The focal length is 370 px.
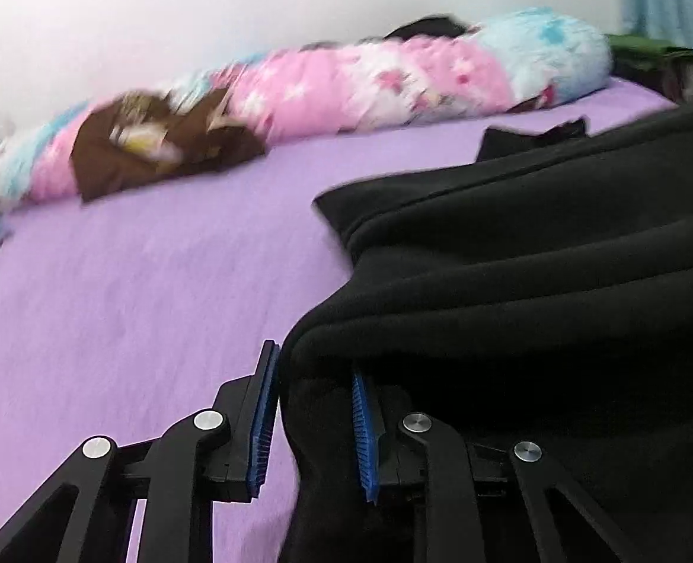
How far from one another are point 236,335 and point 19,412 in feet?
0.715

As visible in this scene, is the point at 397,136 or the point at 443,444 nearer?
the point at 443,444

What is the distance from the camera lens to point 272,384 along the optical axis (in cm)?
10.4

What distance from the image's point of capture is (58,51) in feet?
2.668

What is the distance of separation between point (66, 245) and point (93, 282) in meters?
0.214

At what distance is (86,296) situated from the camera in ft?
1.140

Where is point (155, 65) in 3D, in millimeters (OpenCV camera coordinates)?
(-598, -699, 919)

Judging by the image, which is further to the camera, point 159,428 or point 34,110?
point 34,110

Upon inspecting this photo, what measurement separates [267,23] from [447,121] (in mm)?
667

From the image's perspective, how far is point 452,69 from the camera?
25.70 inches

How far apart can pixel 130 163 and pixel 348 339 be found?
0.710 m

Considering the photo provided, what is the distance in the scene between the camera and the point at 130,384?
9.15 inches

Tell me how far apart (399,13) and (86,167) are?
3.123ft

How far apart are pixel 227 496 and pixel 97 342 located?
29.2 centimetres

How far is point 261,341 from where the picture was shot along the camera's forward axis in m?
0.254

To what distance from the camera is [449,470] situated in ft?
0.215

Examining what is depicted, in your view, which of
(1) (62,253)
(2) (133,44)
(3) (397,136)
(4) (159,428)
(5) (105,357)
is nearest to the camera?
(4) (159,428)

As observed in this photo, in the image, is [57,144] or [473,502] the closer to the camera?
[473,502]

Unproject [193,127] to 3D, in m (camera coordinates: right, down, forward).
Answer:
(-0.266, -0.273, 0.572)

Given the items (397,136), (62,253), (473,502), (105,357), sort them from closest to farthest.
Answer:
(473,502) → (105,357) → (62,253) → (397,136)

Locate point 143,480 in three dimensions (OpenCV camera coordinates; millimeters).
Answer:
(-42, 44, 62)

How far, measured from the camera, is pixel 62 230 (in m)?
0.554

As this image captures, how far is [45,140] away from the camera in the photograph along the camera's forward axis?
70.2cm
